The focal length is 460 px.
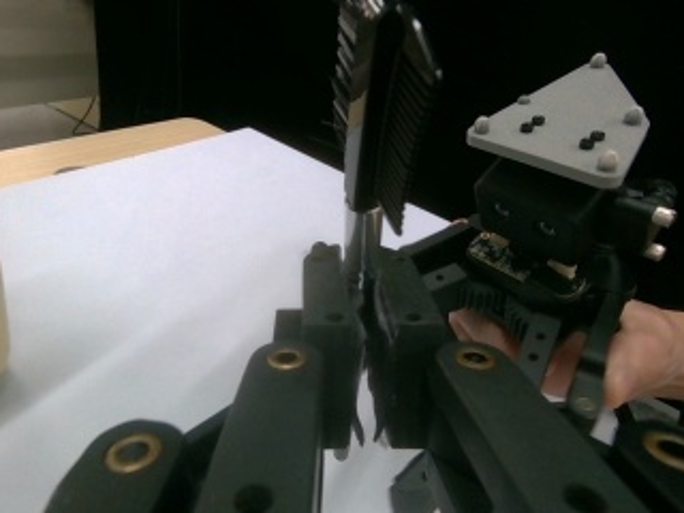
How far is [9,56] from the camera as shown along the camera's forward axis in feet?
4.245

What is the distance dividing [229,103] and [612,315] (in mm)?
1258

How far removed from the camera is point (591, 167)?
6.66 inches

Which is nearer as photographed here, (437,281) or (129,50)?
(437,281)

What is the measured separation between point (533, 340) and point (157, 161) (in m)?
0.420

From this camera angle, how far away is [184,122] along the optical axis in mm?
635

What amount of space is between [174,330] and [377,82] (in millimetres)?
259

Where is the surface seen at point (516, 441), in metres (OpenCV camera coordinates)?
(0.021, 0.022, 0.057)

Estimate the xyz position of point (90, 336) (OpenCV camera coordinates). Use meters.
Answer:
(-0.152, 0.049, 0.269)

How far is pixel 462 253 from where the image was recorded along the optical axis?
0.220 metres

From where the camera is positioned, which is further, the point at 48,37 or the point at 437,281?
the point at 48,37

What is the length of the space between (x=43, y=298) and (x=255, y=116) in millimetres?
1031

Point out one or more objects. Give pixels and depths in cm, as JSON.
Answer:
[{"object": "brush", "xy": [383, 116], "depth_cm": 7.9}]

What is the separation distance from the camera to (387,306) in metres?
0.083

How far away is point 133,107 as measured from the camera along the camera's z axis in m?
1.316

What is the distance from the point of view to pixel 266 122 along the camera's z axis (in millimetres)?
1212

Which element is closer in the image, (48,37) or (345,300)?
(345,300)

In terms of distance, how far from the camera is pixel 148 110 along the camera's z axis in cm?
134.9
